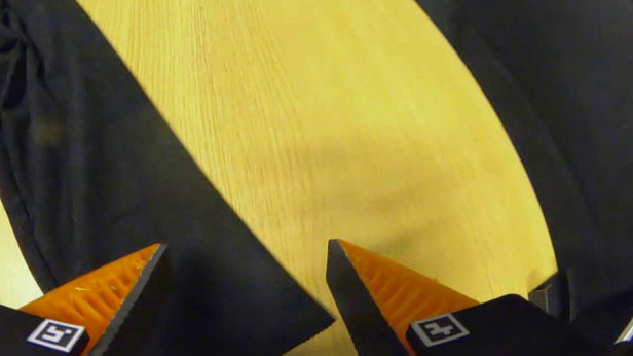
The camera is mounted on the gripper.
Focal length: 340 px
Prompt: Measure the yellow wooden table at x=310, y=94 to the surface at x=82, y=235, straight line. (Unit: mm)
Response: 192

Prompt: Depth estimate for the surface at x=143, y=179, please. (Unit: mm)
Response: 184

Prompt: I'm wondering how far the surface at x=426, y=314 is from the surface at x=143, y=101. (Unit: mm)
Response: 220

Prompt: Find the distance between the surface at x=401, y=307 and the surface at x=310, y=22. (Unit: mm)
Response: 288

